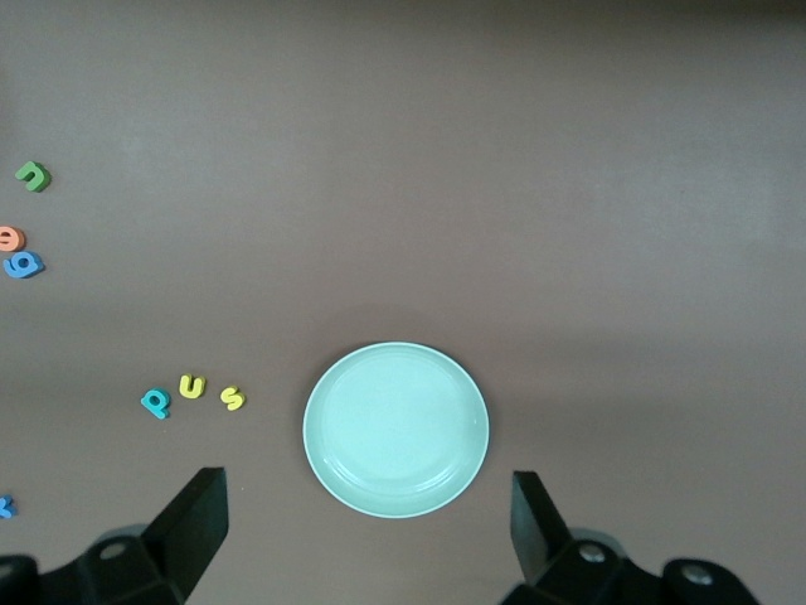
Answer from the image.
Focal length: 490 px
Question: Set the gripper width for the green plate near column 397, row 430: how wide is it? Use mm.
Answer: The green plate near column 397, row 430: about 199 millimetres.

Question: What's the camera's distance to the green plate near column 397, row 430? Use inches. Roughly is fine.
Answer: About 21 inches.

